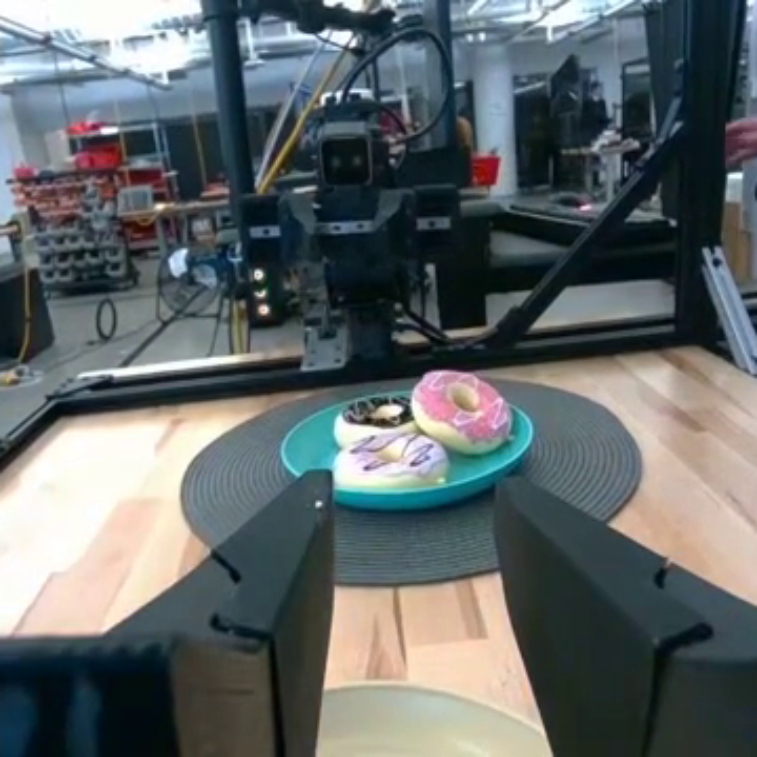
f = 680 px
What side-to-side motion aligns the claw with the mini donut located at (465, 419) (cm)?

5.8 cm to the right

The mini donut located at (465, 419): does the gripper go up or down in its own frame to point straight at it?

down

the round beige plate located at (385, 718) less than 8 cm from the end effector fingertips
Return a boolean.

false

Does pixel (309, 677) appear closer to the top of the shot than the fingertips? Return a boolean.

false

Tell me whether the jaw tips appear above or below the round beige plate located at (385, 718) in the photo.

above

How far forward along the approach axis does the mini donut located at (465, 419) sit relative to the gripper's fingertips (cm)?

around 32.2 cm

